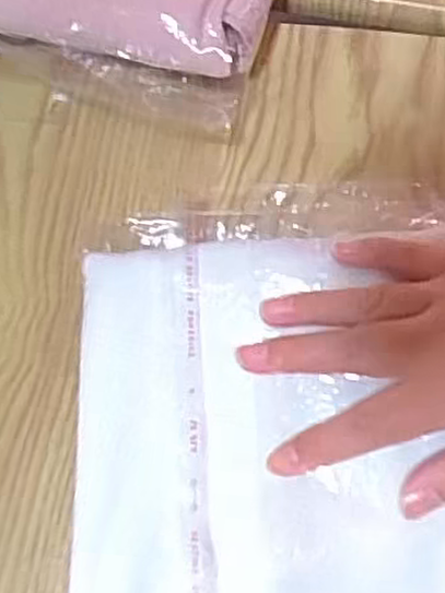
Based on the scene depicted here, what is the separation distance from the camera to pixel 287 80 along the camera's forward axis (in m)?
0.404

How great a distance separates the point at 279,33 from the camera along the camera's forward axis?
0.414 metres

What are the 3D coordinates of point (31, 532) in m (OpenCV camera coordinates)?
(-0.074, 0.092, 0.345)

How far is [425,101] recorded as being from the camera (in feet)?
1.302

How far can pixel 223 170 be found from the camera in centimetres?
39.1

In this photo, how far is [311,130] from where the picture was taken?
395 mm

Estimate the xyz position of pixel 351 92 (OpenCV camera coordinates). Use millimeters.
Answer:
(67, -106, 400)

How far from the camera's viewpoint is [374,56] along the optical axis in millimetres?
407

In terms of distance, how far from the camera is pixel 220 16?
1.218ft

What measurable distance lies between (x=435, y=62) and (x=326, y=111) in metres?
0.068

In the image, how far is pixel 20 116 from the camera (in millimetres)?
408

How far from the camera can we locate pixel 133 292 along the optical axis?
35.1 centimetres

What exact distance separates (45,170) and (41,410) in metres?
0.116

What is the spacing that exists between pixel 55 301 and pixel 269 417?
4.56 inches

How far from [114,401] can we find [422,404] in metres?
0.123

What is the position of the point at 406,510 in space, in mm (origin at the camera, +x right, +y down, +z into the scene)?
(71, 81, 308)
